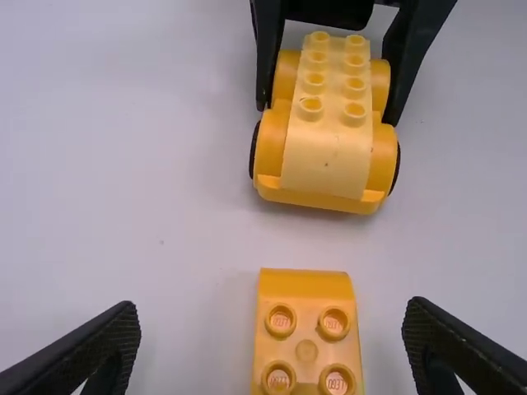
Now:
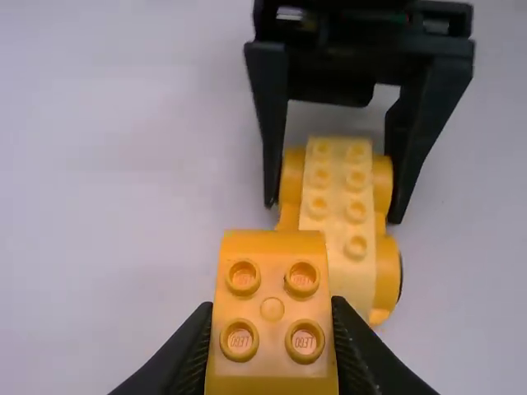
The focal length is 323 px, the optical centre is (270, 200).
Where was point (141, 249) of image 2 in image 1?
[102, 143]
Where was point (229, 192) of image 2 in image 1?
[204, 99]
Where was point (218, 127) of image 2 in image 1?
[199, 44]
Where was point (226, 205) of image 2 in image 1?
[200, 109]
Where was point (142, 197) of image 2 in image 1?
[110, 98]
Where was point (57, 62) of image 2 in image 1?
out of view
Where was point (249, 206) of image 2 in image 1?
[225, 112]
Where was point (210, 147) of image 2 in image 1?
[189, 60]
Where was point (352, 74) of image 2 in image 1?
out of view
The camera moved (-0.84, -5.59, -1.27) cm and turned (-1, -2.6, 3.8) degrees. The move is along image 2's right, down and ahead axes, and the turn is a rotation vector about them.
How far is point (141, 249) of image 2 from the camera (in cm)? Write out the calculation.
In image 1: (102, 143)
Lens distortion: small
Without the rotation = (102, 143) rotated by (1, 2.6, -3.8) degrees = (116, 149)
Parallax in y = 149 - 249 = -100 px
Pixels from centre = 149 - 200 = -51 px
Depth = (focal length * move down - pixels from centre * move ahead) / parallax = (323 * (-5.59) - (-51) * (-1.27)) / (-100) = (-1805.57 - 64.77) / (-100) = -1870.34 / (-100) = 18.7 cm
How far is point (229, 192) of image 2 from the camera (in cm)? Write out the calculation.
In image 1: (204, 99)
Lens distortion: small
Without the rotation = (204, 99) rotated by (1, 2.6, -3.8) degrees = (212, 98)
Parallax in y = 98 - 192 = -94 px
Pixels from centre = 98 - 200 = -102 px
Depth = (focal length * move down - pixels from centre * move ahead) / parallax = (323 * (-5.59) - (-102) * (-1.27)) / (-94) = (-1805.57 - 129.54) / (-94) = -1935.11 / (-94) = 20.6 cm
